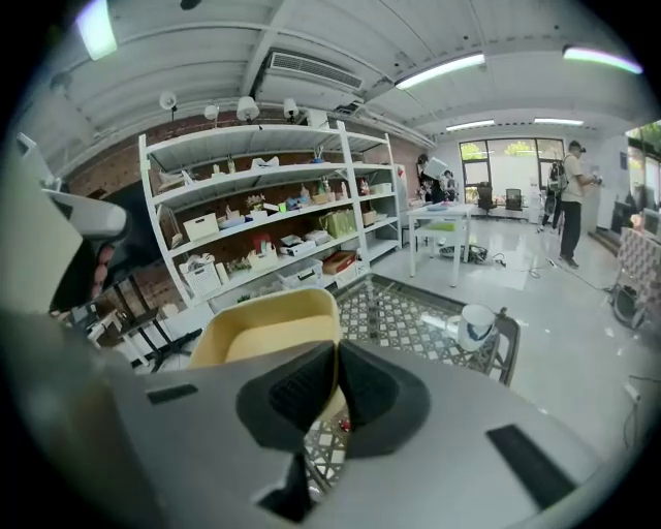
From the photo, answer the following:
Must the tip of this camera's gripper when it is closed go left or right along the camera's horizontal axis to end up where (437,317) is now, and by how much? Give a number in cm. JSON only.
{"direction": "right", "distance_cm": 31.7}

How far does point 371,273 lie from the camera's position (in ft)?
2.413

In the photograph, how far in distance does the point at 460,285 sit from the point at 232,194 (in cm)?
274.4

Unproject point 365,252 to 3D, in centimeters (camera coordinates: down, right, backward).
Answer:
(-13.8, 42.1, -209.4)

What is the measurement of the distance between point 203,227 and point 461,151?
22.562ft

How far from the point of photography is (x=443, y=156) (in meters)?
4.203

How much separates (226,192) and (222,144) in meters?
0.524

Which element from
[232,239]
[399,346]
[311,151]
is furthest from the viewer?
[311,151]

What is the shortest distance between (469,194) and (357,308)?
248.35 inches

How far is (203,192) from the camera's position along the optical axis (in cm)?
110.8

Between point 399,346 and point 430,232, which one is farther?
point 430,232

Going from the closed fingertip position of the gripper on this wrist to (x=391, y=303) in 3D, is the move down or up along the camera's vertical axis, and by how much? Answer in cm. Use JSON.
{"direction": "down", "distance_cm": 9.0}

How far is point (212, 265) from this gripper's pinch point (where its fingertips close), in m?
1.331

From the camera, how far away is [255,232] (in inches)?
69.94

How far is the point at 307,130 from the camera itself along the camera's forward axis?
4.341 ft

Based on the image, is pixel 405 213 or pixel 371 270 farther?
pixel 405 213

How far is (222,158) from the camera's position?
4.464 ft

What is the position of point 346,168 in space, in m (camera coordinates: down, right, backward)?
(-1.124, 0.148, -1.703)

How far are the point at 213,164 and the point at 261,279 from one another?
1.479 meters

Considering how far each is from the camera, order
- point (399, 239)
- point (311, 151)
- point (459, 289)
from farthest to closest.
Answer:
point (399, 239) > point (311, 151) > point (459, 289)

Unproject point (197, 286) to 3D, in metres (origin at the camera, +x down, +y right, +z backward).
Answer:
(0.186, -1.057, -0.978)

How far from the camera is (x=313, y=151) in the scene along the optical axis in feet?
6.524

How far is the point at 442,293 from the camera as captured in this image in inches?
55.03

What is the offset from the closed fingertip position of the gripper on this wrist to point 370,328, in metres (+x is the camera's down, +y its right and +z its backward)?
(0.145, 0.116, -0.339)

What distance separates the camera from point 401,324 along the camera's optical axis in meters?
0.424

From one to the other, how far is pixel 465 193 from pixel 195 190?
22.357 ft

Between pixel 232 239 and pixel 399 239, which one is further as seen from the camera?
pixel 399 239
